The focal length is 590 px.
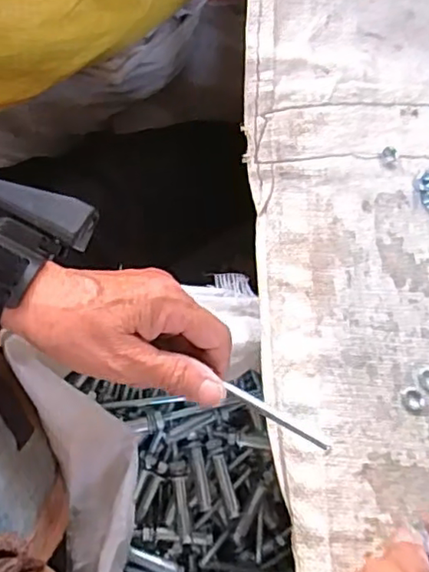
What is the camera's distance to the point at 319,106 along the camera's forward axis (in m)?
0.412

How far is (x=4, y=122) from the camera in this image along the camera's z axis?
2.079ft

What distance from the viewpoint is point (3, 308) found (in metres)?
0.319

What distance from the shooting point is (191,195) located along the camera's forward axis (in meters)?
0.662

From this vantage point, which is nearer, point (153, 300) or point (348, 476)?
point (153, 300)

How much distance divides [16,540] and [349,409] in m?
0.214

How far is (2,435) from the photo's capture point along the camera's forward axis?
1.255 ft

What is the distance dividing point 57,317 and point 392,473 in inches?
8.97

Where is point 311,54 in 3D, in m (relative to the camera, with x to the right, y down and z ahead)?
(0.068, -0.168, 0.415)

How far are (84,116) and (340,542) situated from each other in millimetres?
475

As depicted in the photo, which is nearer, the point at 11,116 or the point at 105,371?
the point at 105,371

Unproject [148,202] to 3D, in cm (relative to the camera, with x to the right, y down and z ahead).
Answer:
(-6.8, -8.6, 57.8)

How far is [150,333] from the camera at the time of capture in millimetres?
341

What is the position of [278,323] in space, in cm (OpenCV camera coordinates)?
(3.9, 2.1, 41.6)

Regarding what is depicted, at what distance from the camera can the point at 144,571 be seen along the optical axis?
0.525m

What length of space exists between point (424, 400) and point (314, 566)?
12.0cm

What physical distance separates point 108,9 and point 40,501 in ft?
1.247

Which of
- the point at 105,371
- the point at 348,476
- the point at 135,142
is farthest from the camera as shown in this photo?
the point at 135,142

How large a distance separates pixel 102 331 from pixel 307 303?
15.1 centimetres

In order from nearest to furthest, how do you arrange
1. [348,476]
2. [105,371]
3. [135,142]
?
[105,371]
[348,476]
[135,142]

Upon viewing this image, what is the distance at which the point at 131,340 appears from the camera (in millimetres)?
329

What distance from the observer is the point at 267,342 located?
0.417 meters
